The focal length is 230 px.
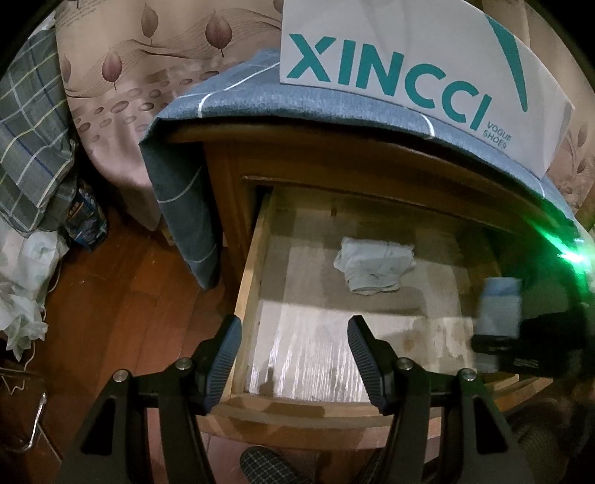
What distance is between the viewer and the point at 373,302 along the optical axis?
0.28 m

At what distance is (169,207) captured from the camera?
183mm

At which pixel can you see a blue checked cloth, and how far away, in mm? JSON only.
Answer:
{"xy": [230, 96], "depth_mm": 98}

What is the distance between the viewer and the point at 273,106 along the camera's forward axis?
95 mm

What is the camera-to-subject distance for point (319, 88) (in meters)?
0.12

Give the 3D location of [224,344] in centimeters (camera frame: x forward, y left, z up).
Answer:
(8.6, 2.9, -3.6)

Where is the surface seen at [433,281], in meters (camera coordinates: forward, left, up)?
(0.304, -0.216, -0.039)

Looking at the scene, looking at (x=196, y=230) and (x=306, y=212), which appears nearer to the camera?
(x=196, y=230)

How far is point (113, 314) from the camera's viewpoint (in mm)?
482

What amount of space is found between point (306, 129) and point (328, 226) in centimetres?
22.8

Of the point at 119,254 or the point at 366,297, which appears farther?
the point at 119,254

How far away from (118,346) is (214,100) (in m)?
0.63

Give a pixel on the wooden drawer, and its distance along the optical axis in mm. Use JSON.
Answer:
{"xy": [244, 297], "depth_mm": 206}

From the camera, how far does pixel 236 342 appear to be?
0.334 ft

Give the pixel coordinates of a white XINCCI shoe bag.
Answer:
(409, 73)

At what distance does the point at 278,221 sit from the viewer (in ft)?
1.12

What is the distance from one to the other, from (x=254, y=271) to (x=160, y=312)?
0.43 meters

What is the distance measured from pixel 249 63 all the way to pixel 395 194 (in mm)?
220

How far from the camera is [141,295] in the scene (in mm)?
525
